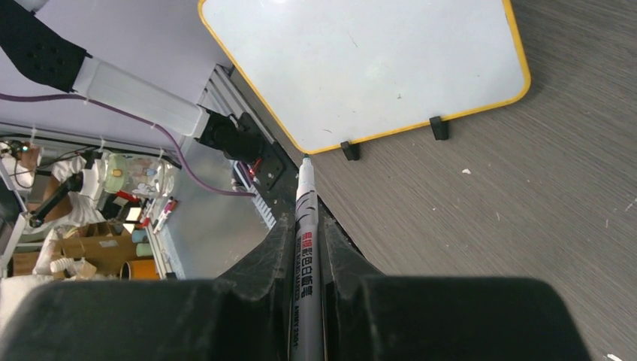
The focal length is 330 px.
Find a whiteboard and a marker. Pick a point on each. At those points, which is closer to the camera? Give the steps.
Whiteboard: pixel (357, 68), depth ~ 40.8 cm
Marker: pixel (306, 345), depth ~ 8.6 cm
Depths: 8.6 < 40.8
Closer: marker
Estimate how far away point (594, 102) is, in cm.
32.7
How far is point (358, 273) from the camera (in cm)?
8.5
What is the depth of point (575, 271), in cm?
32.6
